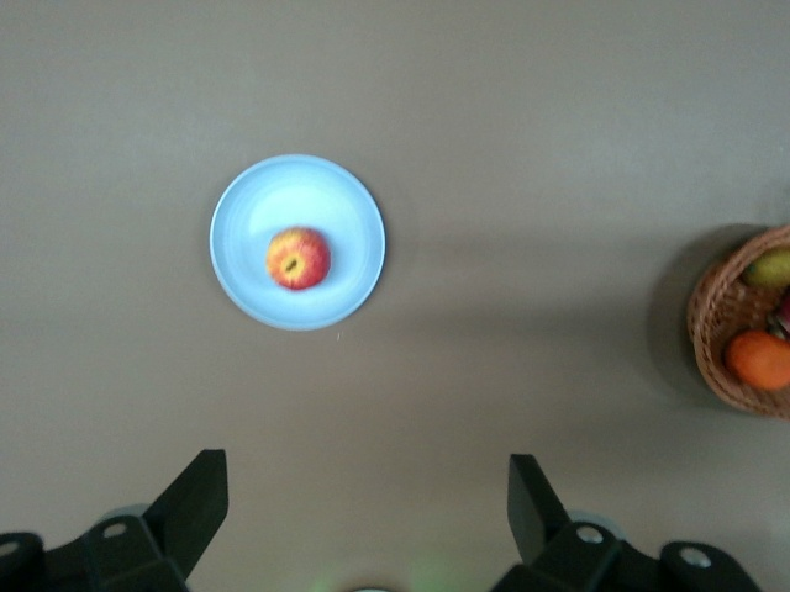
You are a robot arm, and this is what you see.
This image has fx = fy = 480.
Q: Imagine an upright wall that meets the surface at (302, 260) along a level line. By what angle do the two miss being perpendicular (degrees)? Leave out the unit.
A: 3
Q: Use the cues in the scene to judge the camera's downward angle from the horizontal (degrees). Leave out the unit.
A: 77
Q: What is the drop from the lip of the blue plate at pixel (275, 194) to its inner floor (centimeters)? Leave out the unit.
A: 1.5
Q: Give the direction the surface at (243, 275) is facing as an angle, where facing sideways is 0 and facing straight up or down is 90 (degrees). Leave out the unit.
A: 75
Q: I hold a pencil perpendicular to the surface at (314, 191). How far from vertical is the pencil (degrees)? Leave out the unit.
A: 7
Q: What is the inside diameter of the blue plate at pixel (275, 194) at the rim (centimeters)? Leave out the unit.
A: 18.9
